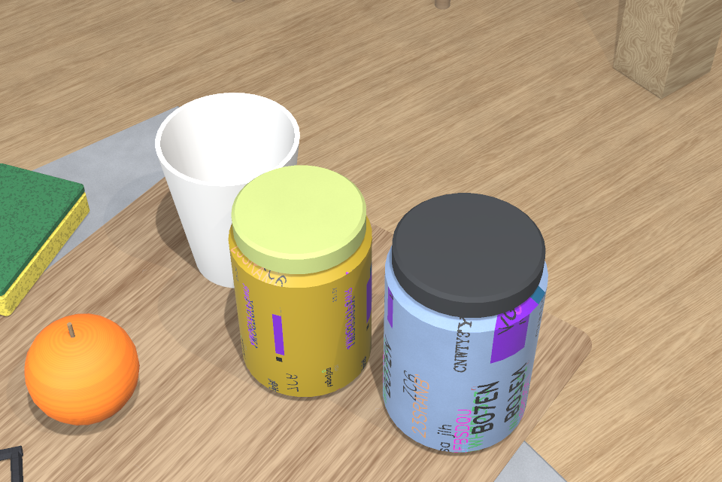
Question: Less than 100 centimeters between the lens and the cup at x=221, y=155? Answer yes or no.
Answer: Yes.

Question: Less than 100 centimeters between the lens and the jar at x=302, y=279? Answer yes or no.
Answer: Yes.

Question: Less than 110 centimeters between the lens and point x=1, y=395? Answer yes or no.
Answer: Yes.

